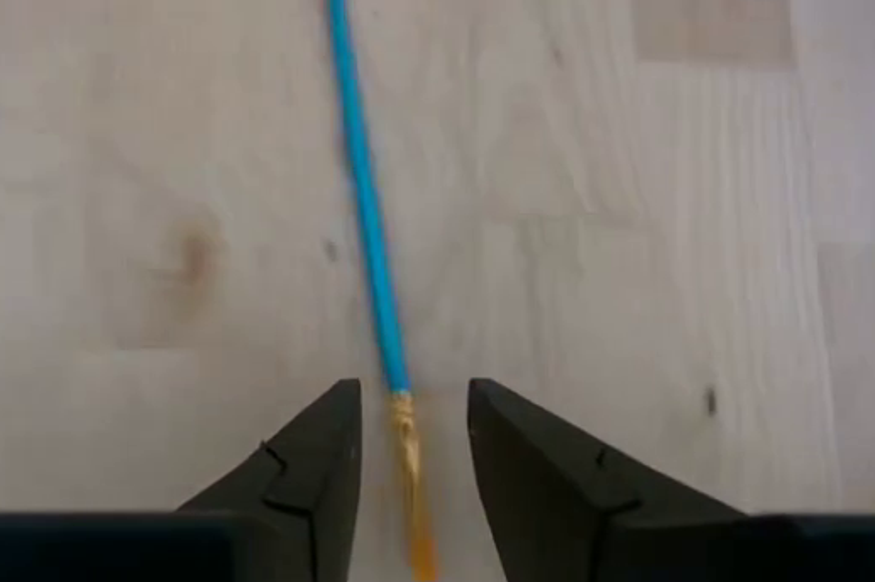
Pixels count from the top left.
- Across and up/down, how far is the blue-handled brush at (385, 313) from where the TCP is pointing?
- 0.5 centimeters to the left / 0.8 centimeters up.
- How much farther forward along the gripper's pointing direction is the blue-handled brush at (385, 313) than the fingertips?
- 2.4 centimeters.
